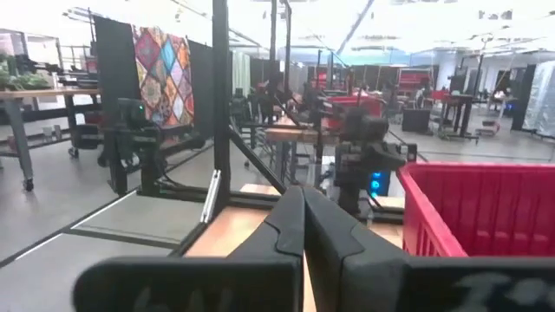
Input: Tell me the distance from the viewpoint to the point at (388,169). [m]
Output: 0.54 m
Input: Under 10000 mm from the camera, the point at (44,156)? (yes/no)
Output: Yes
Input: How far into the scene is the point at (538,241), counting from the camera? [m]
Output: 0.55 m
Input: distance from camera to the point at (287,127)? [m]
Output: 2.32 m
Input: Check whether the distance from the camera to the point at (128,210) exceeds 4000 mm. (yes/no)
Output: No
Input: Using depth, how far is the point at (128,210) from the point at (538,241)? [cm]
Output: 301 cm
